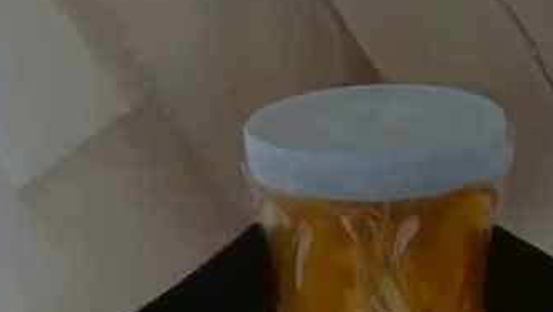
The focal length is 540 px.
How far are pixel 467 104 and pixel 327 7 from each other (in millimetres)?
36

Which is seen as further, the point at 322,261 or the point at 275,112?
the point at 275,112

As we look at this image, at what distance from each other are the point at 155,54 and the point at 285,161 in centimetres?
5.4

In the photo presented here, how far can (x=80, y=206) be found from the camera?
142mm

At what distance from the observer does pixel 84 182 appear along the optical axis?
0.140m

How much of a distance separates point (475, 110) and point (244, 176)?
56mm

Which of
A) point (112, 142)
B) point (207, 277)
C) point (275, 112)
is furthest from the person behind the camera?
point (112, 142)

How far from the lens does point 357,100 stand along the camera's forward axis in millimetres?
110

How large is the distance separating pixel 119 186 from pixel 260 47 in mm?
50

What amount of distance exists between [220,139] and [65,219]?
4.8cm

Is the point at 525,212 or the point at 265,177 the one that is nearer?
the point at 265,177

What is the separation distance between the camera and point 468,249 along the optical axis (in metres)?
0.089

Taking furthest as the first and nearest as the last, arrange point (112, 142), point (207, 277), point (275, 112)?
point (112, 142), point (275, 112), point (207, 277)

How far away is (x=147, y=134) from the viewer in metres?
0.133

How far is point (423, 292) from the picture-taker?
87 millimetres

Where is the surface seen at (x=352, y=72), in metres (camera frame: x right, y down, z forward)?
(0.017, -0.018, 0.118)

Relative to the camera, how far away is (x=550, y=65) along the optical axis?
109mm

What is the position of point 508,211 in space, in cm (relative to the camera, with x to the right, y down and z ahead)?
(5.3, 1.3, 11.9)

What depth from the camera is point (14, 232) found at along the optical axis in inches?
5.87

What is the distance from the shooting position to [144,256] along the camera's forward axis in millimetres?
143

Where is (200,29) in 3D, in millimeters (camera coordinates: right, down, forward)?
(-17, -28, 123)

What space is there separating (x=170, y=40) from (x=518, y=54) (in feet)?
0.251

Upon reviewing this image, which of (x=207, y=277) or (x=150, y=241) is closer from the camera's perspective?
(x=207, y=277)
